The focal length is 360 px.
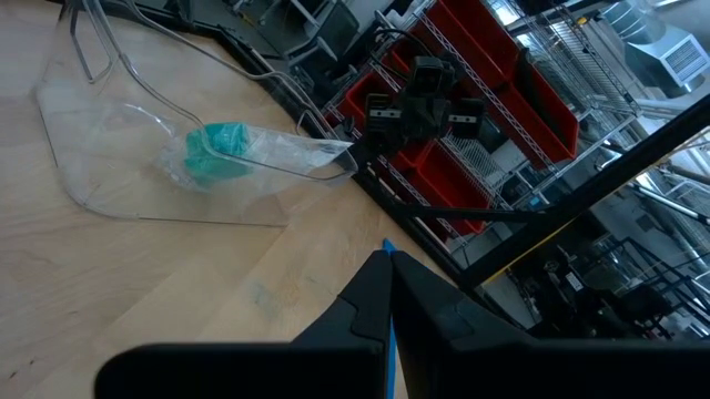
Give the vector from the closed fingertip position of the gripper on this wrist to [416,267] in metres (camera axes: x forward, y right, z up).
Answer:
(-0.020, 0.005, 0.003)

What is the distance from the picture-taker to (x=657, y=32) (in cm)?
327.4

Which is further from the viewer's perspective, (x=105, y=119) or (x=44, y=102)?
(x=105, y=119)

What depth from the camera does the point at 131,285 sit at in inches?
9.04

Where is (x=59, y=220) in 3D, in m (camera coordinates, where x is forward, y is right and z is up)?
(0.222, -0.187, -0.011)

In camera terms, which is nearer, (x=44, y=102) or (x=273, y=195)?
(x=44, y=102)

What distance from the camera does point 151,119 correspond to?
361 mm

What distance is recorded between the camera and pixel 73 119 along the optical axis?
28.4 centimetres

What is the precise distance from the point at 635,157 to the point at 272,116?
0.670 m

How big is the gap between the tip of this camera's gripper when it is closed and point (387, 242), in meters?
0.518

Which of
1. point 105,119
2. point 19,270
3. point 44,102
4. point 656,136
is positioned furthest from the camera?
point 656,136

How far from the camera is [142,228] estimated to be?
265mm

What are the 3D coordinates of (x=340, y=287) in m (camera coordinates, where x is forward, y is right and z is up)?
(0.415, -0.020, -0.098)

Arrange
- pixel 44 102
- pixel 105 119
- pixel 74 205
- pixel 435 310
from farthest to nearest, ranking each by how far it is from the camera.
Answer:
1. pixel 105 119
2. pixel 44 102
3. pixel 74 205
4. pixel 435 310

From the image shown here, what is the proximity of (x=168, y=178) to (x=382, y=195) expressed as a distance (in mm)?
487

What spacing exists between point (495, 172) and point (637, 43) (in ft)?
7.794

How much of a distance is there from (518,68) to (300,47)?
182.1cm

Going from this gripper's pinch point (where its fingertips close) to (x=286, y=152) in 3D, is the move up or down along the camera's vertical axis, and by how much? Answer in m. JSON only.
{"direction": "up", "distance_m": 0.066}

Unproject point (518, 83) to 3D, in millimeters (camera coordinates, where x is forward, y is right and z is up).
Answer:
(2184, 986, 728)

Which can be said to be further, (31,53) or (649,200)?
(649,200)

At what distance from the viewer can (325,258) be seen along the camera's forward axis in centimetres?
43.3

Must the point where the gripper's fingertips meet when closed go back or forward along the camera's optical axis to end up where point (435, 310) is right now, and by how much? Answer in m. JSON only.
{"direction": "back", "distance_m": 0.042}

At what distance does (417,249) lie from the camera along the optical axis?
0.737 meters

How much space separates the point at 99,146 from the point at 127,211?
6.6 centimetres

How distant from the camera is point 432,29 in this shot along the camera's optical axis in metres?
1.966

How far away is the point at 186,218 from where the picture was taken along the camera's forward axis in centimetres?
30.6

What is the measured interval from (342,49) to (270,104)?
263.9 centimetres
